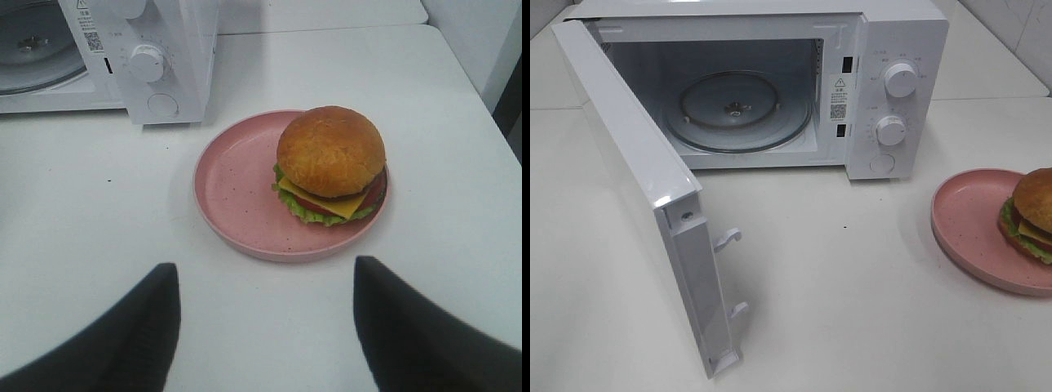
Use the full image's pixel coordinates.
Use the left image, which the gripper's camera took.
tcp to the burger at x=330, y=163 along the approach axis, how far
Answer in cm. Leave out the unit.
22.2
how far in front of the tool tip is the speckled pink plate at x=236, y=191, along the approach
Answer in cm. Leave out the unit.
30.1
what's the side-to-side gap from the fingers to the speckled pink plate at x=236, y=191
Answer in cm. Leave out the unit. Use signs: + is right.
-2.3
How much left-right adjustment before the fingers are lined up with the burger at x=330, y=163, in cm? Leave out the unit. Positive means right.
+4.5
